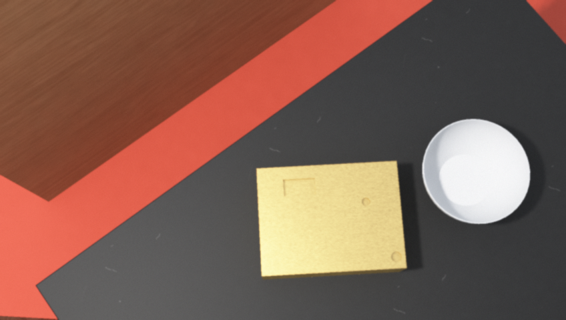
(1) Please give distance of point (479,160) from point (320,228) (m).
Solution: 0.29
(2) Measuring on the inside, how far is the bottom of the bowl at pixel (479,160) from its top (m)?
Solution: 0.07
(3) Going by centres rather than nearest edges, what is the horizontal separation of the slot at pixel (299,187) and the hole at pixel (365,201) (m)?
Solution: 0.10
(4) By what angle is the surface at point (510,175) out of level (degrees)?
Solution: 57
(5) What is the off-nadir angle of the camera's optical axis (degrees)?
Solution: 13
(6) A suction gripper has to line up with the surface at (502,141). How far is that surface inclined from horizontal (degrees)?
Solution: 67
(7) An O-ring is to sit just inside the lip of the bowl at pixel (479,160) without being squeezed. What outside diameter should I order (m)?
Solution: 0.16
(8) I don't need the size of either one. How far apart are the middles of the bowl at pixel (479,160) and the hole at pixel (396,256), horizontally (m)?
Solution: 0.18
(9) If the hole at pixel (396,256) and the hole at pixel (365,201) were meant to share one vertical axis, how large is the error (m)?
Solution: 0.09
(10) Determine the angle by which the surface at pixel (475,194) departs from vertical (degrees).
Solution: 90
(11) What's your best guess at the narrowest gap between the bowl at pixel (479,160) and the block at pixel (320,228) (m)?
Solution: 0.04
